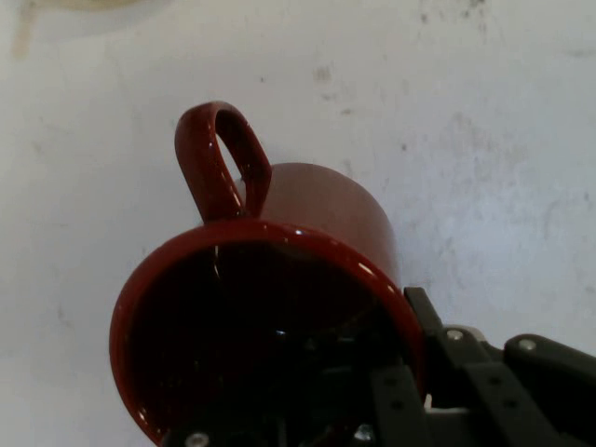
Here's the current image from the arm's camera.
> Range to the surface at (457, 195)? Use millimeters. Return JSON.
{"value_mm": 284}
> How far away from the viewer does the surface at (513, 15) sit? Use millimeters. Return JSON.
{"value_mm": 298}
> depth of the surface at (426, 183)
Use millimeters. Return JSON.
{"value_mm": 287}
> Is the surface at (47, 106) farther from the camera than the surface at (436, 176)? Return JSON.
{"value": true}
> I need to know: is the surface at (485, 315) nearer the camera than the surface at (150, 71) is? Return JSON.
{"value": true}
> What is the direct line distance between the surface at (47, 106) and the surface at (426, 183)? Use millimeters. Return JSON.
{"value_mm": 221}
